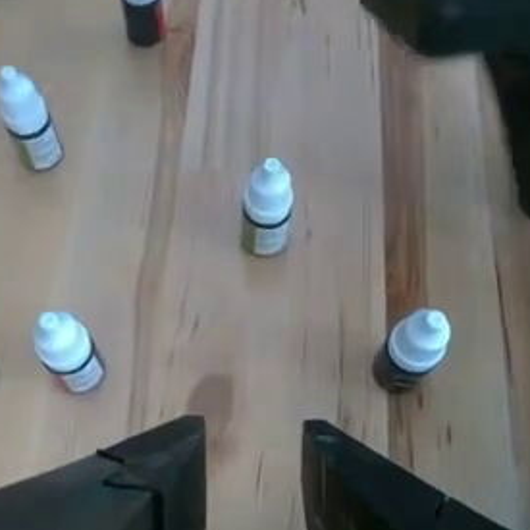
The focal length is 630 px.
Width across the tiny bottle at (413,351), please. No need to be exact.
Answer: The width across the tiny bottle at (413,351) works out to 2 centimeters.
How far does the tiny bottle at (413,351) lie from the point of view of this shot? No need to be exact.
Answer: The tiny bottle at (413,351) has a depth from the camera of 20 centimeters.
Depth estimate for the small white-capped bottle at (268,193), please. No need to be exact.
Answer: The z-distance from the camera to the small white-capped bottle at (268,193) is 22 centimeters.
Let me know whether the small white-capped bottle at (268,193) exceeds 3 centimeters in width. (yes/no)
Answer: No.
